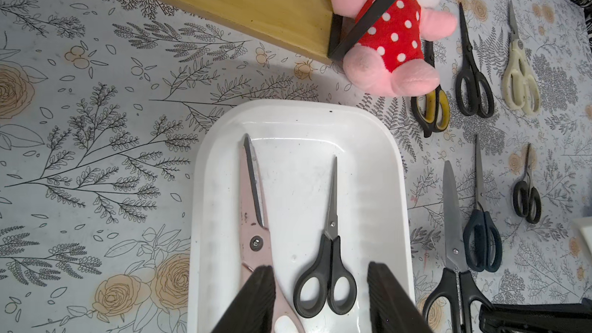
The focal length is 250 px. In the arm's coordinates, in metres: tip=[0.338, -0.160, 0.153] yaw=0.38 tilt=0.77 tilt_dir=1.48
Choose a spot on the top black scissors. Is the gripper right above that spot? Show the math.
Top black scissors: pixel (475, 81)
Going straight down, the gripper lands at: (257, 226)
Error right in the picture: about 0.314 m
Error up in the picture: about 0.176 m
Picture right, in the arm's axes = (cos(yaw), sin(yaw)) = (cos(0.38), sin(0.38)) = (0.929, 0.371)
Picture up, in the arm's axes = (-sin(yaw), cos(yaw)) = (-0.371, 0.929)
Move = error right * picture right + error up * picture up = 0.314 * (0.929, 0.371) + 0.176 * (-0.371, 0.929) = (0.226, 0.280) m
Goal = tip + move = (0.338, -0.160) + (0.226, 0.280) = (0.564, 0.120) m
Length of the move = sqrt(0.226^2 + 0.280^2) = 0.360 m
Lined up (within 0.02 m)? 0.360 >= 0.02, so no
